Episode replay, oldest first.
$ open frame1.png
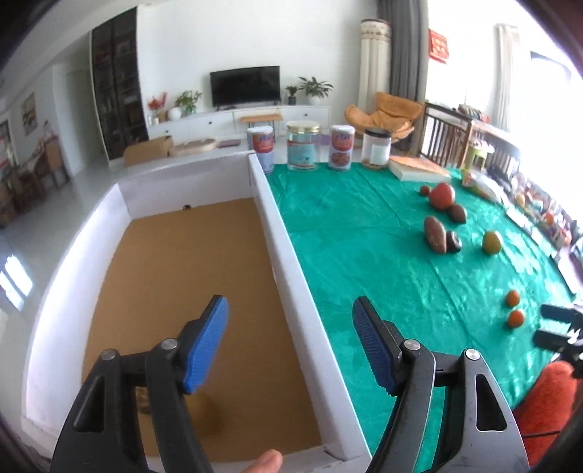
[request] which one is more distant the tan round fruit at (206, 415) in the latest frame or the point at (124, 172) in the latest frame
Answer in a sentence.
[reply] That would be the point at (124, 172) in the latest frame.
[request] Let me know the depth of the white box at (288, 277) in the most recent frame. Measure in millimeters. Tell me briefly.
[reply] 176mm.
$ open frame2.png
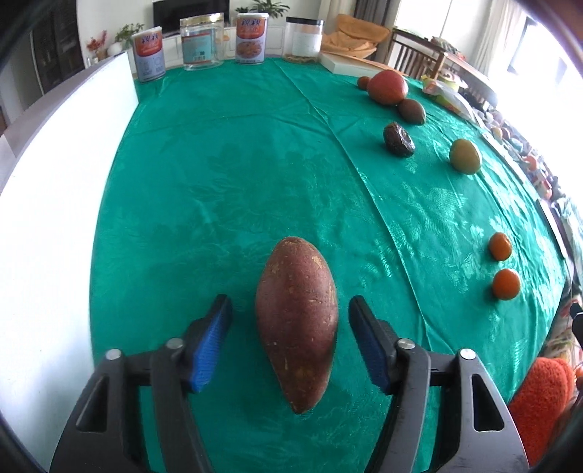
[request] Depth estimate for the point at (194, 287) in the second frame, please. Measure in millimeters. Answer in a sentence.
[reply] I'd estimate 127mm.
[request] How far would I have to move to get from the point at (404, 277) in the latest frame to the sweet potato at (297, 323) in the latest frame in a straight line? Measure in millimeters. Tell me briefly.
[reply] Straight line: 97mm.
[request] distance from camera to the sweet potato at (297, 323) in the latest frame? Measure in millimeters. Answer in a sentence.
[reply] It's 90mm away.
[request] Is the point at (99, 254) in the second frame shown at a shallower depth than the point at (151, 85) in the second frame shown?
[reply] yes
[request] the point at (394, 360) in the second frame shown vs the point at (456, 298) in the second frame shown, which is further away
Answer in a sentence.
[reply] It's the point at (456, 298) in the second frame shown.
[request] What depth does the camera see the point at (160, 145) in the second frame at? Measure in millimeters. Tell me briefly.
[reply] Maybe 192mm.
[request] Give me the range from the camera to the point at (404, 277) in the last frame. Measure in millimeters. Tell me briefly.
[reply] About 145mm.
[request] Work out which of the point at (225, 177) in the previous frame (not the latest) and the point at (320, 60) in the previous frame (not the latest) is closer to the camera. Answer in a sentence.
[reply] I'd say the point at (225, 177) in the previous frame (not the latest).
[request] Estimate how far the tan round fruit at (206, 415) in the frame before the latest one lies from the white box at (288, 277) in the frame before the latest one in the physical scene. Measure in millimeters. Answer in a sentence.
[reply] That's roughly 161mm.
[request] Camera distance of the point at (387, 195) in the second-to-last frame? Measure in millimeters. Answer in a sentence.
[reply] I'd say 481mm.
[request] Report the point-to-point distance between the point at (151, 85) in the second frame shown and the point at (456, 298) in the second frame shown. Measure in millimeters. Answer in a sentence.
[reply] My estimate is 544mm.
